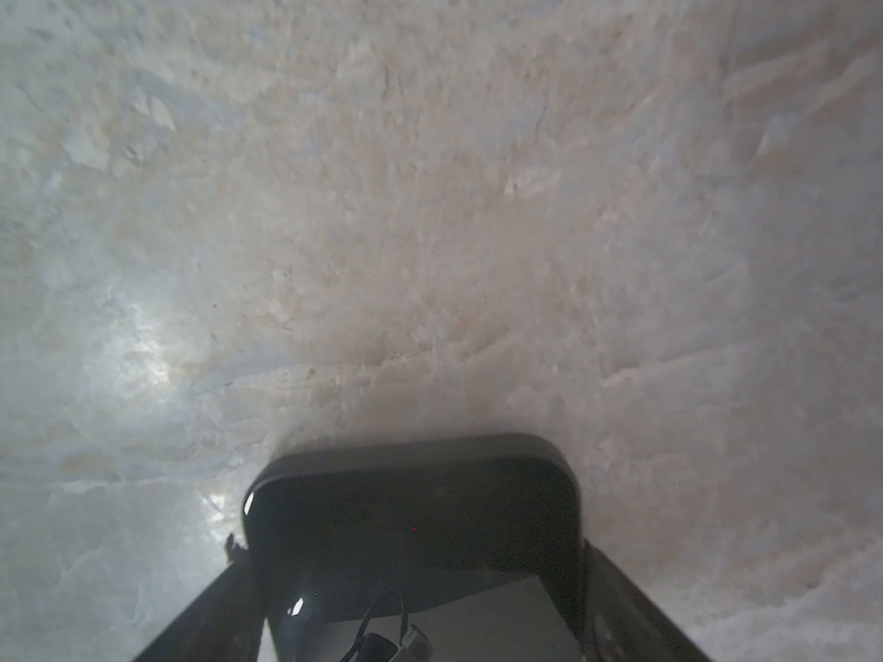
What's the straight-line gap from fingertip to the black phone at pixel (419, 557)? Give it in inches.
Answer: roughly 0.4 inches
